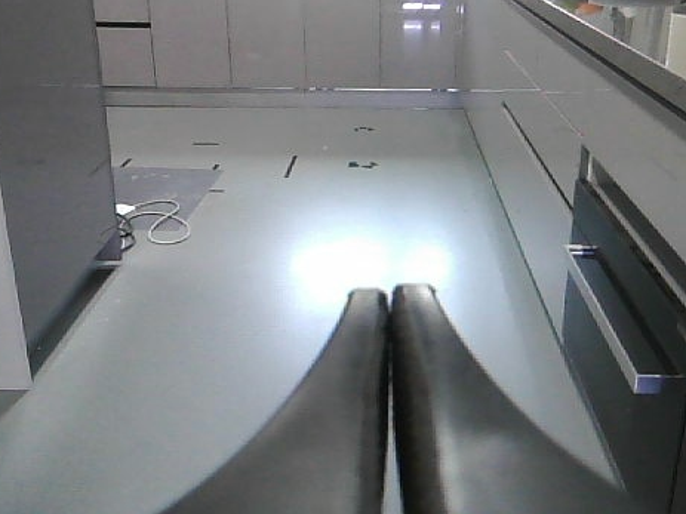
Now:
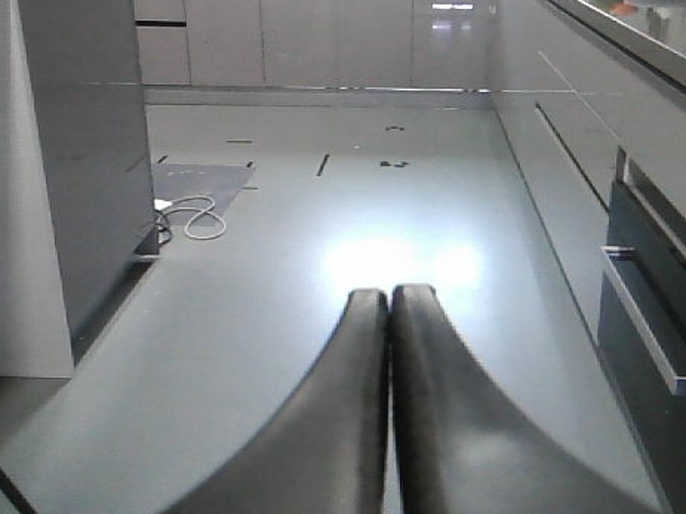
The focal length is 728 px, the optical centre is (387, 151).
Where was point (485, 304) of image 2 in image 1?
[453, 304]
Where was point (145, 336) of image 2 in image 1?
[107, 344]
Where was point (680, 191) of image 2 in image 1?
[641, 190]
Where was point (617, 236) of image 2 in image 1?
[580, 234]
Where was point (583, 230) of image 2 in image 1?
[547, 229]
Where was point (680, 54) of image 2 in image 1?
[642, 53]
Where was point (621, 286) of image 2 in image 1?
[584, 285]
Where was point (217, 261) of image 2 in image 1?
[182, 265]
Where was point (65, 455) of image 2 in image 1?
[23, 467]
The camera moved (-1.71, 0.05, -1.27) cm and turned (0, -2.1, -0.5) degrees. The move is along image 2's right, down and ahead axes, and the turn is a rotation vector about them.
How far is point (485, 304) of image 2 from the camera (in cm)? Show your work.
In image 1: (453, 304)
Lens distortion: small
With the camera's turn undone = (453, 304) rotated by (0, 2.1, 0.5) degrees = (479, 305)
Disparity in x = 479 - 485 = -6 px, too small to triangulate
Depth by eye ~ 190.5 cm
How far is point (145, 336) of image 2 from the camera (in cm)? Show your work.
In image 1: (107, 344)
Lens distortion: small
With the camera's turn undone = (107, 344) rotated by (0, 2.1, 0.5) degrees = (136, 339)
Disparity in x = 136 - 145 = -9 px, too small to triangulate
Depth by eye ~ 175.7 cm
